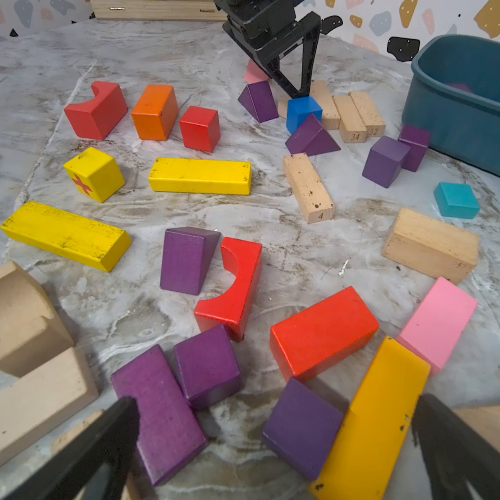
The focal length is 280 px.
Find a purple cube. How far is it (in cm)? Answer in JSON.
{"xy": [207, 365], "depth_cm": 14.7}
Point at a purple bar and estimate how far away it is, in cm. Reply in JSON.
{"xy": [159, 413], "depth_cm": 14.6}
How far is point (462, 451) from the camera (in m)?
0.072
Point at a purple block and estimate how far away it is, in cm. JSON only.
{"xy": [302, 429], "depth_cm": 13.1}
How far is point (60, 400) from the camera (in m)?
0.149
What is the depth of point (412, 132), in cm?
28.7
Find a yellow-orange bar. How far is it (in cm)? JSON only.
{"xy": [372, 418], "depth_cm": 14.8}
